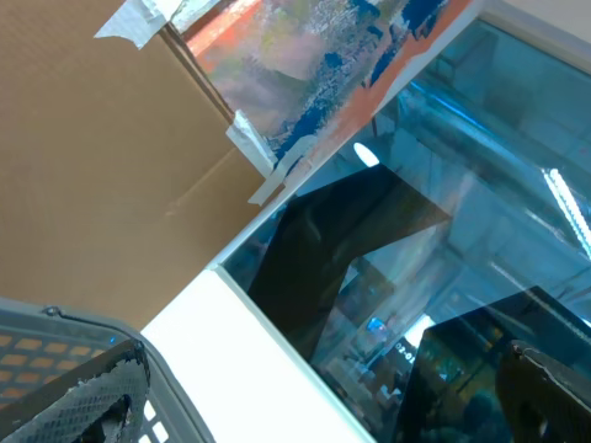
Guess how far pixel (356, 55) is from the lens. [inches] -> Roughly 30.0 in from the viewpoint.
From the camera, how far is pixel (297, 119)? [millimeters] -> Depth: 767 mm.
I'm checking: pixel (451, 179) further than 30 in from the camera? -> yes
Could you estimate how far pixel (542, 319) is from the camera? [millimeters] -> Estimated at 743 mm.
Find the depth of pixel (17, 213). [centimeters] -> About 51.7 cm.
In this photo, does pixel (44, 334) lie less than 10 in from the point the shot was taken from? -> no
